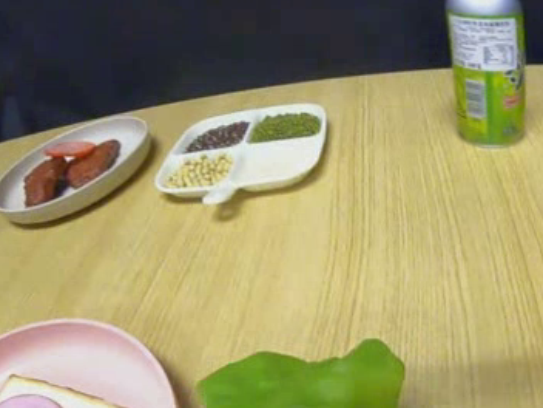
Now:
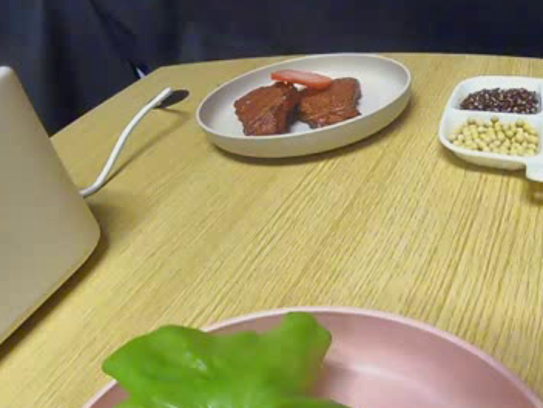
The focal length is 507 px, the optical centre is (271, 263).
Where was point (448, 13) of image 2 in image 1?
[201, 60]
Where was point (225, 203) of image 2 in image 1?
[12, 262]
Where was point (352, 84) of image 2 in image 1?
[111, 145]
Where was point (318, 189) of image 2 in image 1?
[73, 239]
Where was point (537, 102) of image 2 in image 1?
[245, 133]
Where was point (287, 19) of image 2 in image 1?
[77, 86]
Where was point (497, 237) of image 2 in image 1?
[185, 252]
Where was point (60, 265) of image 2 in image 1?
out of view
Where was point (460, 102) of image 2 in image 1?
[184, 147]
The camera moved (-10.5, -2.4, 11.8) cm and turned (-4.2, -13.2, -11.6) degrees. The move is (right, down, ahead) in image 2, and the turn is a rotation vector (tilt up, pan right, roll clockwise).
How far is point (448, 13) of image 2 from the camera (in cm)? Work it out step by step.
Same point in image 1: (201, 60)
Lens distortion: too large to triangulate
Depth by eye ≈ 58.8 cm
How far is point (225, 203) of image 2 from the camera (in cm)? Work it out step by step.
Same point in image 1: (12, 262)
Lens distortion: too large to triangulate
Depth by eye ≈ 38.5 cm
